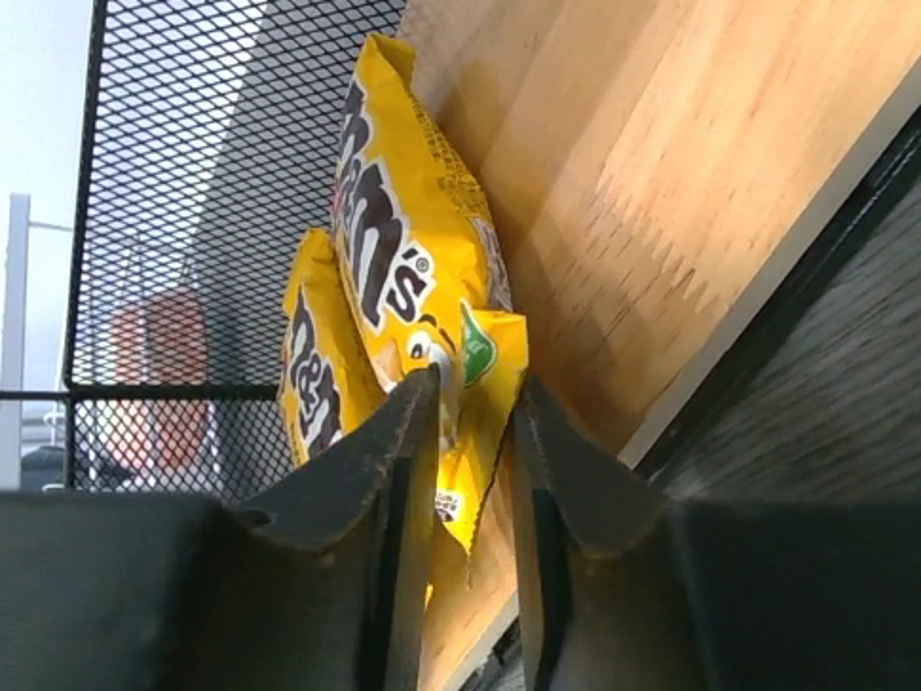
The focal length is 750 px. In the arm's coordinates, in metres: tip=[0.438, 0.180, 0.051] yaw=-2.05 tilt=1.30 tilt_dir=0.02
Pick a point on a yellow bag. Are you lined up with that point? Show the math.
Yellow bag: pixel (424, 272)
Where the gripper would land if lowered vertically: (469, 394)
Offset right in the image ≈ 0.001 m
Offset up in the image ≈ 0.024 m
Image right, in the arm's axes = (cos(yaw), sin(yaw)) = (cos(-2.05), sin(-2.05)) = (-0.461, -0.887)
Image up, in the arm's axes = (-sin(yaw), cos(yaw)) = (0.887, -0.461)
Move = offset right · image right + offset up · image up = 0.001 · (-0.461, -0.887) + 0.024 · (0.887, -0.461) = (0.021, -0.012) m
New position = tip + move = (0.438, 0.180) + (0.021, -0.012) = (0.459, 0.168) m
Length of the move = √(0.021² + (-0.012)²) = 0.024 m
Lined up (within 0.02 m)? 0.024 ≥ 0.02, so no
